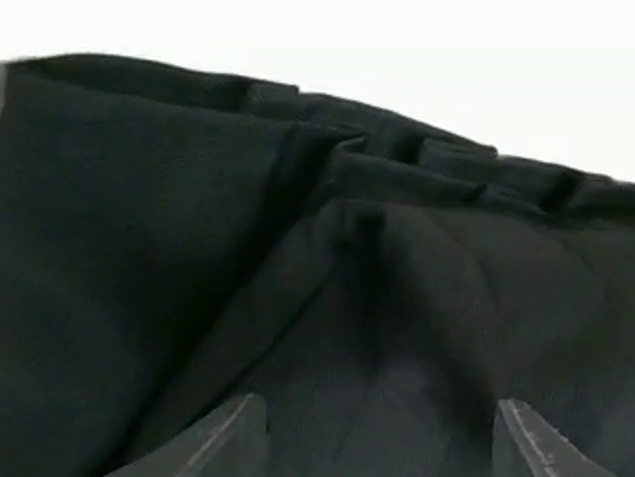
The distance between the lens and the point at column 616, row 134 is 24.9 cm.
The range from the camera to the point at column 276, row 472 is 24.0 cm.
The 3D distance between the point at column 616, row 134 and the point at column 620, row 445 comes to 13.9 cm.
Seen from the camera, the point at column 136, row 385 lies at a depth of 21.6 cm.
